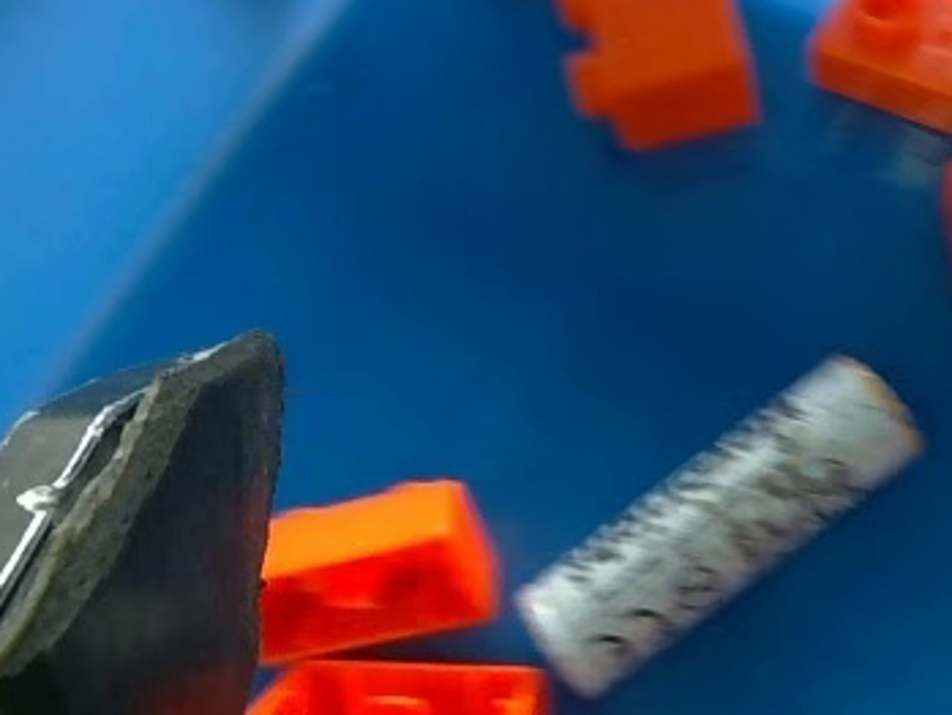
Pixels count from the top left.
> What distance separates the battery from the camera? Report lengths in mm.
116 mm.
> How much is the width of the battery? Report lengths in mm.
14 mm
> Looking at this picture, how long is the battery? Report lengths in mm.
47 mm end to end.
